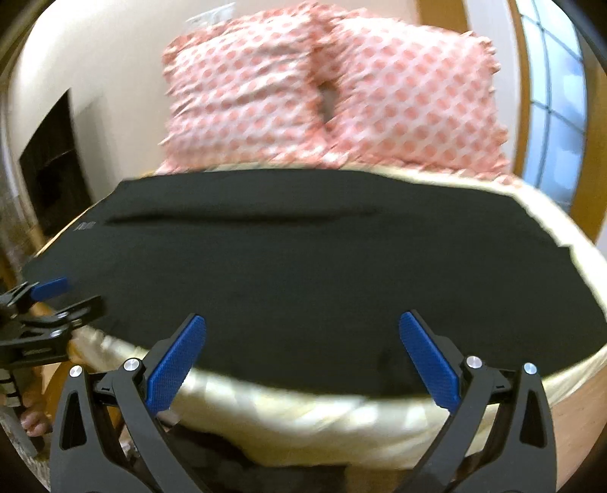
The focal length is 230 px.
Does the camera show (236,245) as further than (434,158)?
No

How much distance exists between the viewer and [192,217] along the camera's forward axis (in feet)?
0.927

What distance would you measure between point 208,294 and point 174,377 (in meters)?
0.116

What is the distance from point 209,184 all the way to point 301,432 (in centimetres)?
35.8

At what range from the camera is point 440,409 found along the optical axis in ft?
0.322

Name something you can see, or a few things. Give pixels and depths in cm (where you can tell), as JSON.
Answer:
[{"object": "cream bed cover", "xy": [323, 413], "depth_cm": 10.9}, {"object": "window", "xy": [558, 94]}]

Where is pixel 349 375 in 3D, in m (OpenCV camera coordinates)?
(0.028, 0.078, 0.124)

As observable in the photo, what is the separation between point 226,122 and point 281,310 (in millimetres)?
494

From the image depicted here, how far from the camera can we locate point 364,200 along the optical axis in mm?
275

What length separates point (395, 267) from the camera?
19.6 centimetres

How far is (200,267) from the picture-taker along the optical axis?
209 millimetres

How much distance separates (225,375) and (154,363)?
0.076 m

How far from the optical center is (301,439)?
0.102 metres

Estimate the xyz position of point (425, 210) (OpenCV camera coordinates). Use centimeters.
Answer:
(15.2, -4.5, 26.4)

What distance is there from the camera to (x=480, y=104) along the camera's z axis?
335 millimetres

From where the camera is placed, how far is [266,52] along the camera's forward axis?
1.363ft

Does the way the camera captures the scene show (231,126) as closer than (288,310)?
No

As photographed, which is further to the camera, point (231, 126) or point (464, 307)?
point (231, 126)
